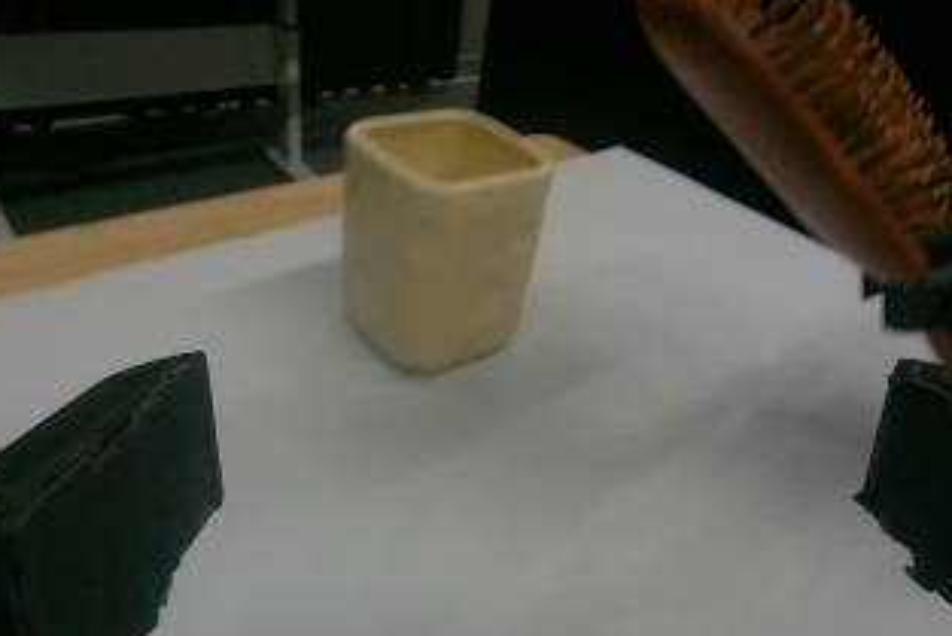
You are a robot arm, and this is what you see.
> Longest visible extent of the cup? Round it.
14 cm.
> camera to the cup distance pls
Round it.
29 cm.
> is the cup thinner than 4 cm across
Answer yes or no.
No.
